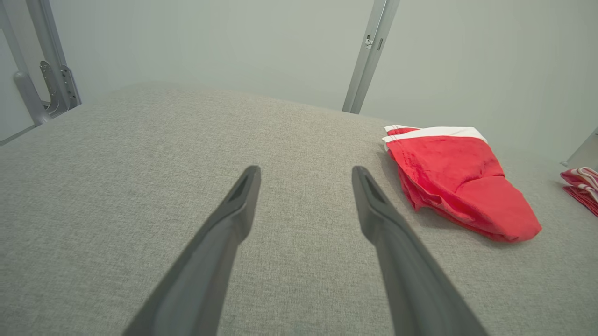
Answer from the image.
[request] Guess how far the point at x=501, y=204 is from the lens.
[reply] 10.0 in
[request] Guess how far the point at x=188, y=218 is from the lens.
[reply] 8.1 in
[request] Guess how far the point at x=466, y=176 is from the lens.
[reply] 10.8 in
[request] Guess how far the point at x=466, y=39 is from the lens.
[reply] 27.1 in
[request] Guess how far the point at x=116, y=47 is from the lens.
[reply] 28.5 in
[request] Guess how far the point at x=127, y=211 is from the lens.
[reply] 7.9 in
